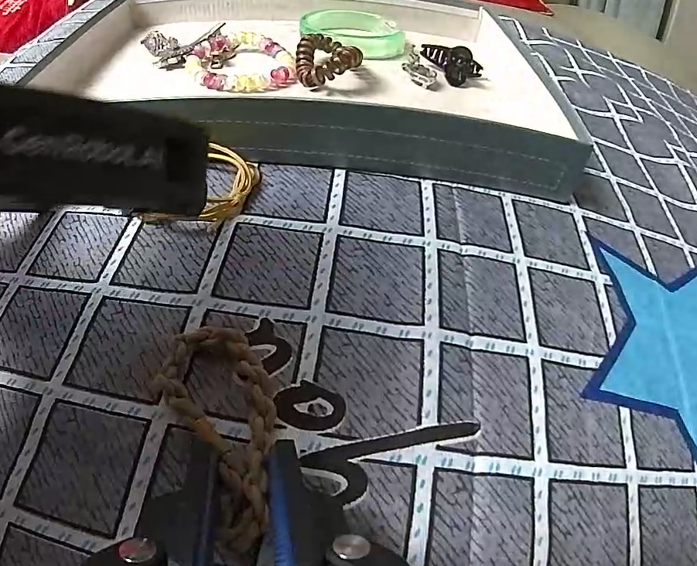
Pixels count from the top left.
- I'm checking: the surface at [394, 481] further than 20 cm from the camera? Return a boolean.
- false
- How much farther into the scene does the surface at [493, 311] lie than the surface at [109, 358]? Give it in cm. Tell me briefly.
- By about 3.1 cm.
- The surface at [318, 183] and the surface at [191, 329]: which one is nearer to the camera? Tell me briefly.
- The surface at [191, 329] is closer to the camera.
